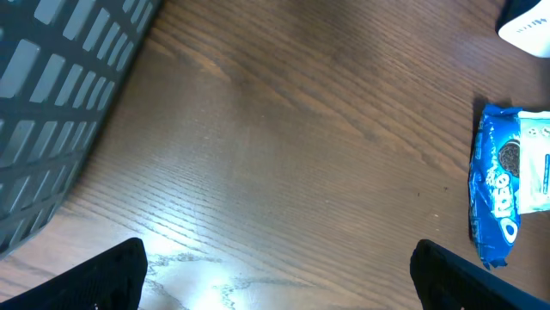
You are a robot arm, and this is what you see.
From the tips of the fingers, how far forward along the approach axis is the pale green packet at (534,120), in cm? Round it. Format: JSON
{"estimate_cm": 26}

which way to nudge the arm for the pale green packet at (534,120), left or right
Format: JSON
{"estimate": "right"}

